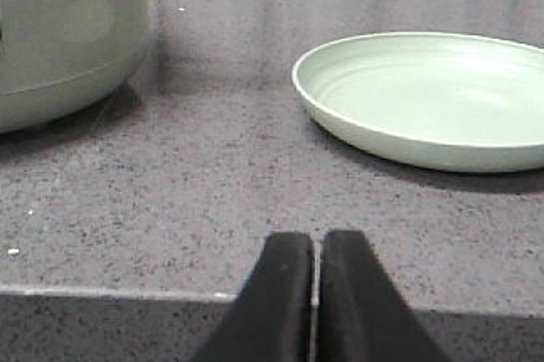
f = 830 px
Operator: Along the approach axis only, how far from the fingertips to the green plate at (458,98), in m? Leave out the unit.
Robot: 0.391
Operator: Estimate the left/right move needed to align the gripper with the green plate at (458,98). [m] Leave out the unit. Count right as positive.
Robot: 0.093
